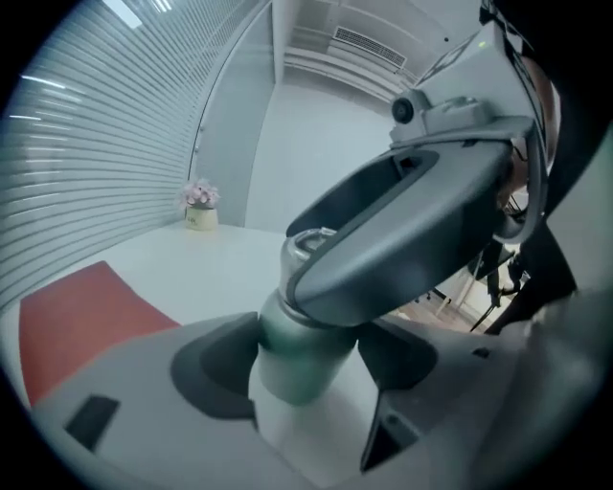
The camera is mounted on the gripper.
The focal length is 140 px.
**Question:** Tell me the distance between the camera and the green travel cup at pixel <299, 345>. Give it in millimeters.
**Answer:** 55 millimeters, roughly.

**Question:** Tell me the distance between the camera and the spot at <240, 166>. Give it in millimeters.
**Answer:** 1150 millimeters, roughly.

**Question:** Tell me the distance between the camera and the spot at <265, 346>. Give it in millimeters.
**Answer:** 63 millimeters, roughly.

